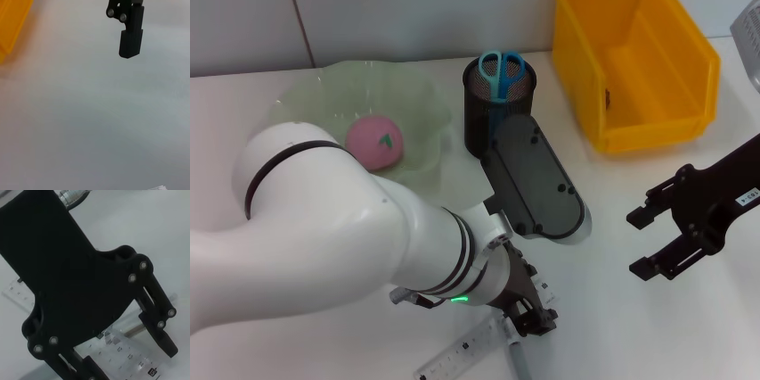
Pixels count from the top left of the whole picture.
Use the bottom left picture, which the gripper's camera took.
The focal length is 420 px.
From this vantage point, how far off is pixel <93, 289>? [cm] 22.3 cm, roughly.
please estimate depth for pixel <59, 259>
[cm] That's 21.1 cm.
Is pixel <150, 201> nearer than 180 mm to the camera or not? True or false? false
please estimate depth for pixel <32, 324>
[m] About 0.233 m from the camera.
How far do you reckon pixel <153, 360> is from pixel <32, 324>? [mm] Around 110 mm.
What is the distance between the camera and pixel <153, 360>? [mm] That's 305 mm.
